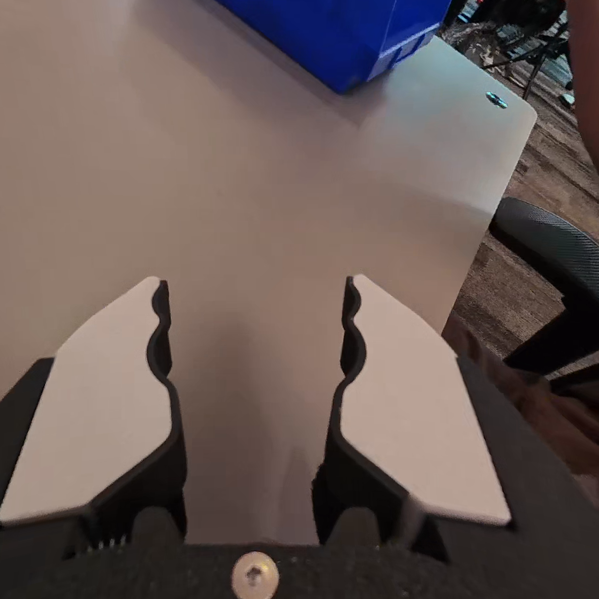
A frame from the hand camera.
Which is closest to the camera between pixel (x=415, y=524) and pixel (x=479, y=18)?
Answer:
pixel (x=415, y=524)
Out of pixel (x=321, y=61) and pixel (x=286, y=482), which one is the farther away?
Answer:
pixel (x=321, y=61)
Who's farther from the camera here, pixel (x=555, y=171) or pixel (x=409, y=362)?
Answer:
pixel (x=555, y=171)
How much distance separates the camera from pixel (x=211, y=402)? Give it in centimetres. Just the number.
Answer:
18.5
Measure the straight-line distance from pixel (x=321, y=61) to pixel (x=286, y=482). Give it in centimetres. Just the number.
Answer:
38.3
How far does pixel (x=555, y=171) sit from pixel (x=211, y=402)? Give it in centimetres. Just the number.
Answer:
287.1
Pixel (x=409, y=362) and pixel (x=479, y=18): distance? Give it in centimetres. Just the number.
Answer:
267.4
